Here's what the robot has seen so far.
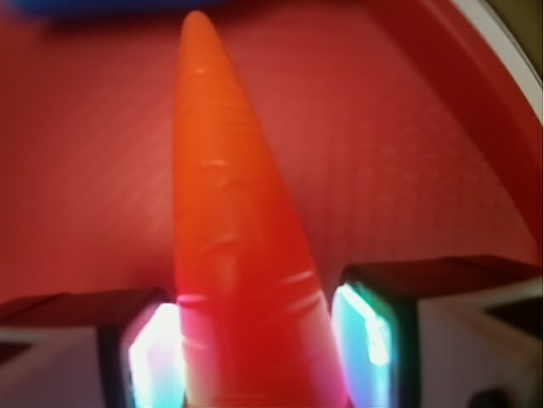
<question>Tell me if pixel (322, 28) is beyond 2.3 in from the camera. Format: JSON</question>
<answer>{"answer": true}</answer>
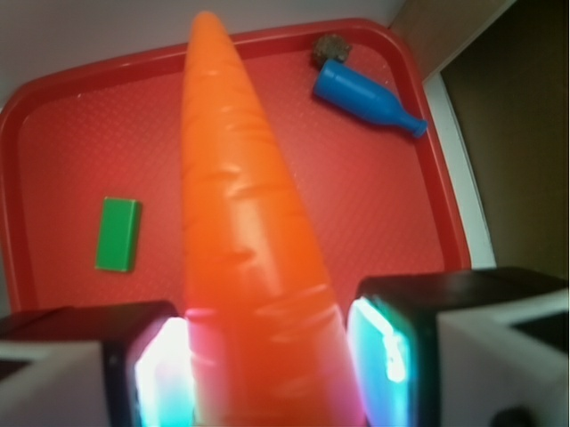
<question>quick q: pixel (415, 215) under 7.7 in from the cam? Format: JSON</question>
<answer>{"answer": false}</answer>
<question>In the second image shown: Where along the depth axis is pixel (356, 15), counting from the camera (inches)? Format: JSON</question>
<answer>{"answer_in": 10.9}</answer>
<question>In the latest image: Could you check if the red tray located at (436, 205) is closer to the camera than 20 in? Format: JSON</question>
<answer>{"answer": true}</answer>
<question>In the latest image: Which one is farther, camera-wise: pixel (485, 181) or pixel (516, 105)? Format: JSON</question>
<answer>{"answer": "pixel (485, 181)"}</answer>
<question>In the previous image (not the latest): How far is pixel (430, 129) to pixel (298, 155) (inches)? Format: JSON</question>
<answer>{"answer_in": 2.1}</answer>
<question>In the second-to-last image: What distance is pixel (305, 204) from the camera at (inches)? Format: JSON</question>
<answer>{"answer_in": 4.1}</answer>
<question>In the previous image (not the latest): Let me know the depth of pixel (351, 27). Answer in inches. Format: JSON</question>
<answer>{"answer_in": 4.0}</answer>
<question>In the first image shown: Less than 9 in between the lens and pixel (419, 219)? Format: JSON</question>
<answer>{"answer": true}</answer>
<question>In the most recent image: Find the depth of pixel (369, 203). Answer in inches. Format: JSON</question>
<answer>{"answer_in": 11.0}</answer>
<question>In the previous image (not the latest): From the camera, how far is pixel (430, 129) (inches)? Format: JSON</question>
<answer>{"answer_in": 4.1}</answer>
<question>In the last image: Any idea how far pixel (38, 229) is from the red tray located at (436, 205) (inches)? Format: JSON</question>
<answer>{"answer_in": 14.7}</answer>
